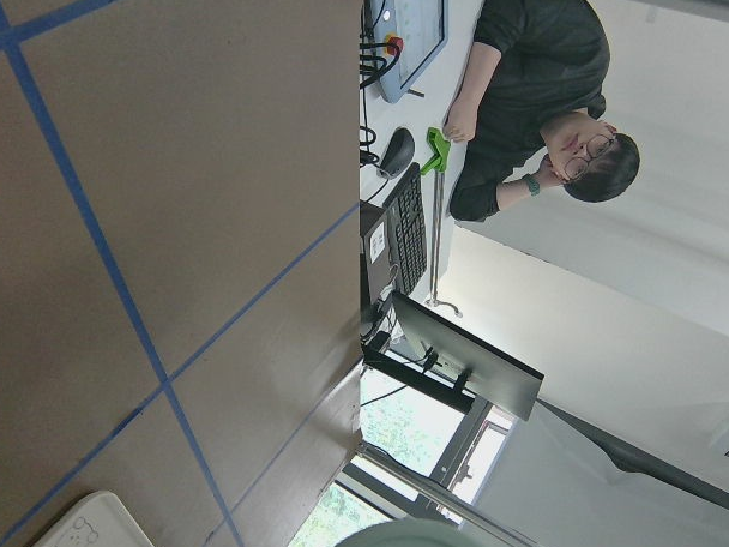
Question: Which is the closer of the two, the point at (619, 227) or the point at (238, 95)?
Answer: The point at (238, 95)

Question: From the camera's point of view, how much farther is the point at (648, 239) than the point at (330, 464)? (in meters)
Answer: 1.09 meters

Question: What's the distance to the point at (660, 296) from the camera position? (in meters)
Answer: 2.23 meters

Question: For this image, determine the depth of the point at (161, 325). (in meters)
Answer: 0.59 meters

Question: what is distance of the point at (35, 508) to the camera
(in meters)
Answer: 0.54 meters

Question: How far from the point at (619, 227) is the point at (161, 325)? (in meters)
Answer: 2.26 meters

